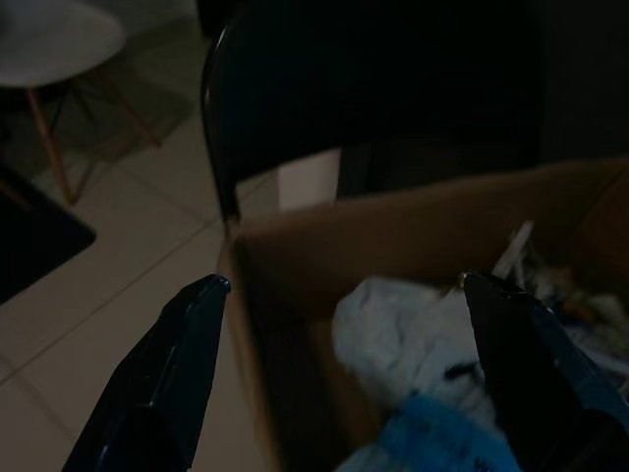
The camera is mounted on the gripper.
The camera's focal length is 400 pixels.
Does the spot at pixel (173, 420) sit beyond the 3 cm mark from the camera? Return a boolean.

true

Does the spot at pixel (600, 195) sit beyond the 30 cm mark from the camera? Return a boolean.

true

Does the spot at pixel (404, 386) sit beyond the 80 cm mark from the camera? Return a boolean.

false

